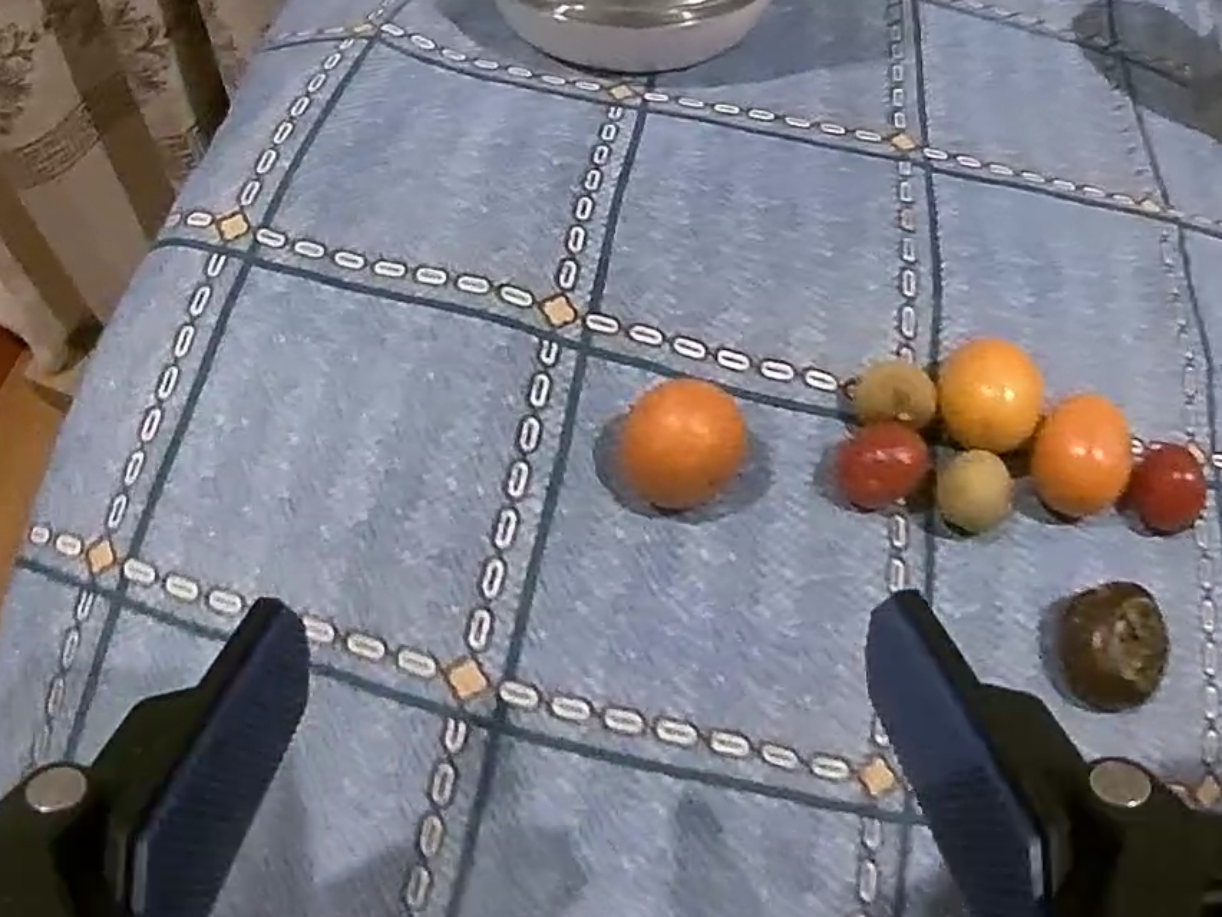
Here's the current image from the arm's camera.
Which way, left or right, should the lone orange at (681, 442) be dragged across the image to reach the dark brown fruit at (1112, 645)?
Right.

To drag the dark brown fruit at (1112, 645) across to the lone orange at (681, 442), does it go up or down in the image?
Up.

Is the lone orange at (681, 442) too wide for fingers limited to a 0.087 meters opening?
No.

